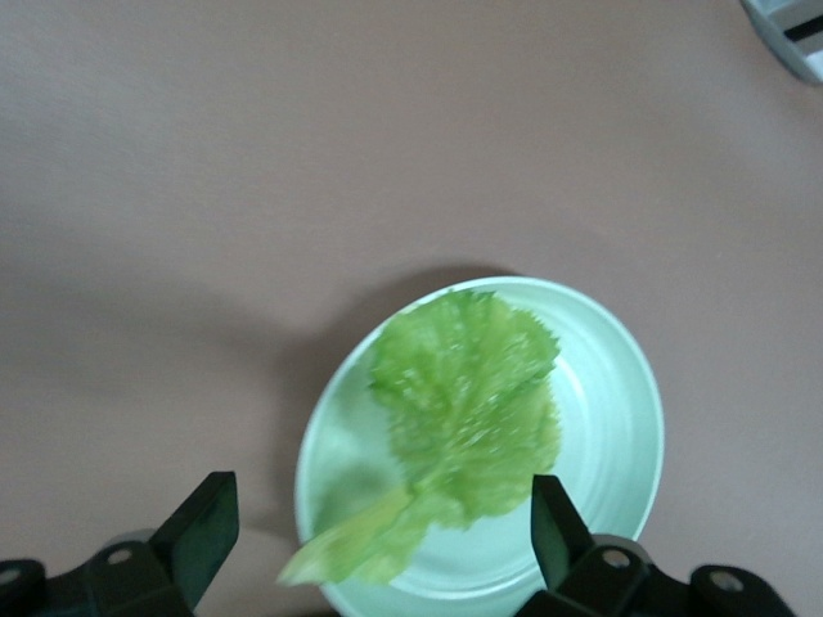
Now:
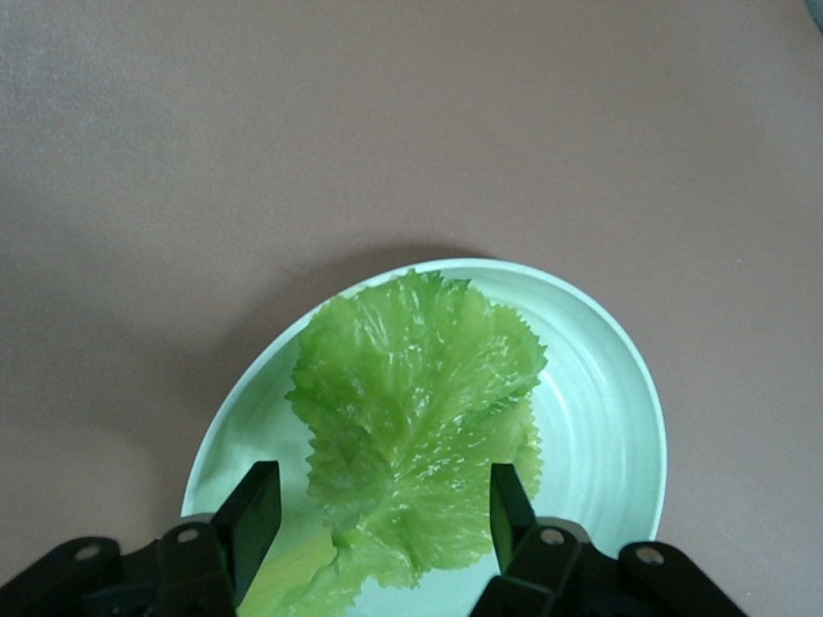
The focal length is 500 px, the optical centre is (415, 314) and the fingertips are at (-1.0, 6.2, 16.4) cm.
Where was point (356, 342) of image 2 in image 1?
[414, 345]
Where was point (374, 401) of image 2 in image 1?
[429, 388]
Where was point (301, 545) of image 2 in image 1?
[384, 494]
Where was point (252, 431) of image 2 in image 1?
[345, 413]
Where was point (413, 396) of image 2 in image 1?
[457, 383]
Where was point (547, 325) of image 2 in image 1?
[558, 321]
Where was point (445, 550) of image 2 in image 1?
[488, 501]
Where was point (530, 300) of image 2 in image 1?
[544, 302]
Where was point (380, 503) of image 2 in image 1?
[438, 464]
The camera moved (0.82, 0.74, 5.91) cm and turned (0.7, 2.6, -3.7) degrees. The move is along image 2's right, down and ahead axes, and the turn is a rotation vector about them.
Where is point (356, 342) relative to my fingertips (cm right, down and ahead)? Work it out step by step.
Match in image 1: (414, 345)
Lens distortion: small
Corrected for the turn = (414, 345) rotated by (-0.7, -2.6, 3.7) degrees = (389, 350)
Shift in x = 389 - 356 = 33 px
Pixels from centre = 389 - 415 = -26 px
Depth = (focal length * move right - pixels from centre * move ahead) / shift = (500 * 0.82 - (-26) * 5.91) / 33 = (410 - (-153.66)) / 33 = 563.66 / 33 = 17.1 cm
Right of the camera = (x - centre x) * depth / focal length = (356 - 415) * 17.1 / 500 = -2.0 cm
Down from the camera = (y - centre y) * depth / focal length = (342 - 314) * 17.1 / 500 = 1.0 cm
Offset = (right, down, depth) - fingertips = (-2.0, 1.0, 17.1) - (-1.0, 6.2, 16.4) = (-1.0, -5.2, 0.7) cm
Is that point where the fingertips would close? no
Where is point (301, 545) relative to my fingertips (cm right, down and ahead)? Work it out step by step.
Match in image 1: (384, 494)
Lens distortion: small
Corrected for the turn = (384, 494) rotated by (-0.7, -2.6, 3.7) degrees = (349, 499)
Shift in x = 349 - 301 = 48 px
Pixels from centre = 349 - 415 = -66 px
Depth = (focal length * move right - pixels from centre * move ahead) / shift = (500 * 0.82 - (-66) * 5.91) / 48 = (410 - (-390.06)) / 48 = 800.06 / 48 = 16.7 cm
Right of the camera = (x - centre x) * depth / focal length = (301 - 415) * 16.7 / 500 = -3.8 cm
Down from the camera = (y - centre y) * depth / focal length = (545 - 314) * 16.7 / 500 = 7.7 cm
Offset = (right, down, depth) - fingertips = (-3.8, 7.7, 16.7) - (-1.0, 6.2, 16.4) = (-2.8, 1.5, 0.3) cm
Is that point where the fingertips would close? maybe
